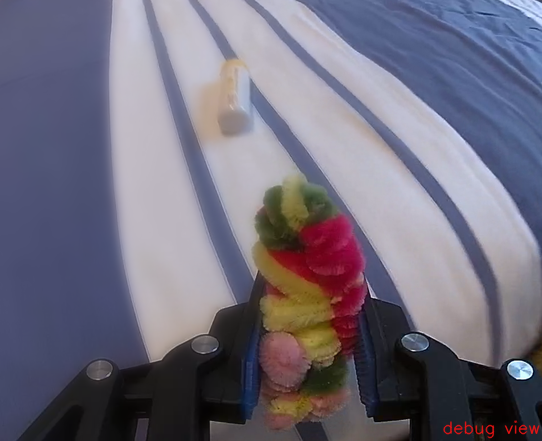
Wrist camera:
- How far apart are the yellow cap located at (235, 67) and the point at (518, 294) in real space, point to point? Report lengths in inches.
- The distance of the yellow cap located at (235, 67) from the point at (518, 294) is about 8.6 inches.
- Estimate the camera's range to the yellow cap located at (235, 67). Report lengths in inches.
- The yellow cap located at (235, 67) sits 8.4 inches from the camera.
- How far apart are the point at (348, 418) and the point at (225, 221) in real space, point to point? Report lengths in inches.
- A straight line from the point at (348, 418) to the point at (225, 221) would be 4.0 inches long.
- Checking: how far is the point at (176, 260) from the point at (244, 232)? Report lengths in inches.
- The vector from the point at (176, 260) to the point at (244, 232) has a length of 1.3 inches.
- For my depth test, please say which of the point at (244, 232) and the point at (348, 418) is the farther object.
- Of the point at (244, 232) and the point at (348, 418), the more remote from the camera is the point at (244, 232).
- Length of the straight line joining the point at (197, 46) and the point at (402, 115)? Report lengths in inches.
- The distance of the point at (197, 46) from the point at (402, 115) is about 7.1 inches.
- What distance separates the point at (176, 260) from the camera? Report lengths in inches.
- The distance between the lens and the point at (176, 260) is 6.0 inches.
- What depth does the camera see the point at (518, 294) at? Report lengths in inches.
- By my estimate, the point at (518, 294) is 5.9 inches from the camera.
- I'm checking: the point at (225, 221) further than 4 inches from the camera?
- yes
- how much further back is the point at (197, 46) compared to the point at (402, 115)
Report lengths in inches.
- The range offset of the point at (197, 46) beyond the point at (402, 115) is 2.6 inches.
